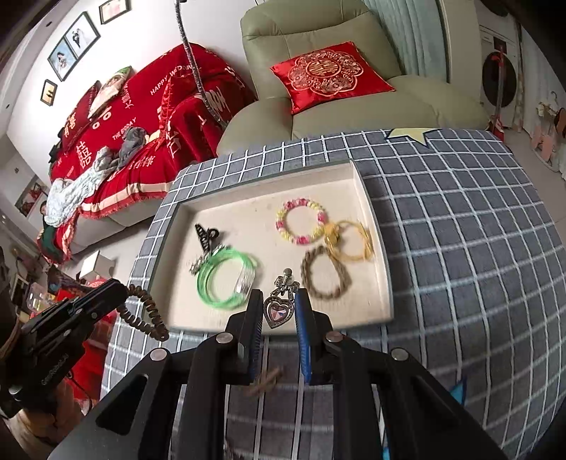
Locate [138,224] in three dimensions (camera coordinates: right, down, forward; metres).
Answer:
(-1.127, -0.141, 1.517)

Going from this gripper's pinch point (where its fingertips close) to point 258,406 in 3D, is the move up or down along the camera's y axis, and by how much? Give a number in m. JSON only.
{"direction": "down", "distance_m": 0.128}

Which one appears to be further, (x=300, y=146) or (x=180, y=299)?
(x=300, y=146)

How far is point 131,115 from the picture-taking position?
115.2 centimetres

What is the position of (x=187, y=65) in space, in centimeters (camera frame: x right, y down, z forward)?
(-57.7, -113.5, 97.2)

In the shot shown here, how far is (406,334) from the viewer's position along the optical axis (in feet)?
0.55

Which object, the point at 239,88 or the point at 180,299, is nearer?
the point at 180,299

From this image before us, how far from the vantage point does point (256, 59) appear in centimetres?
83.1

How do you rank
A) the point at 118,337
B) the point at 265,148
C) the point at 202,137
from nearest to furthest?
the point at 118,337, the point at 265,148, the point at 202,137

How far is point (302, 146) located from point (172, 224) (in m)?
0.27

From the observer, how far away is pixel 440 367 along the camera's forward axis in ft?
0.44

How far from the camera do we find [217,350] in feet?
0.24

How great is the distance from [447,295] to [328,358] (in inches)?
7.20

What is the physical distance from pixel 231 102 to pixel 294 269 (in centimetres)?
118.1

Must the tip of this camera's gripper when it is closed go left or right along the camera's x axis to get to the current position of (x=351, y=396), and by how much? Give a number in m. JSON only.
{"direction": "right", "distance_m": 0.021}

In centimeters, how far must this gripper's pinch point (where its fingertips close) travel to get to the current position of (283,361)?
10.5

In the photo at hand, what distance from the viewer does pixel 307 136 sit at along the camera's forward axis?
57.8 centimetres

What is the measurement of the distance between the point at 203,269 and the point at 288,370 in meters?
0.16

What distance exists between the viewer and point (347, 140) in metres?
0.35

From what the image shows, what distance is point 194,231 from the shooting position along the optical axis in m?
0.34

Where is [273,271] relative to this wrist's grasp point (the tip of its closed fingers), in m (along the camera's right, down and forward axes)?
(-0.006, -0.002, 0.121)

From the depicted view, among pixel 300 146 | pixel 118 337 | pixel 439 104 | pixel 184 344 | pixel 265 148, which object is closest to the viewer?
pixel 184 344

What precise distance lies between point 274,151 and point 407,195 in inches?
10.34

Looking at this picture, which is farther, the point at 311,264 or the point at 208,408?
the point at 311,264

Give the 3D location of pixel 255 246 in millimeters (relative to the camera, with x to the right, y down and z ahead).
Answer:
(-28, 6, 279)

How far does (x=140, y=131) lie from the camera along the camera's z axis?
118.5 cm

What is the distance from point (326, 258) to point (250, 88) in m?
1.56
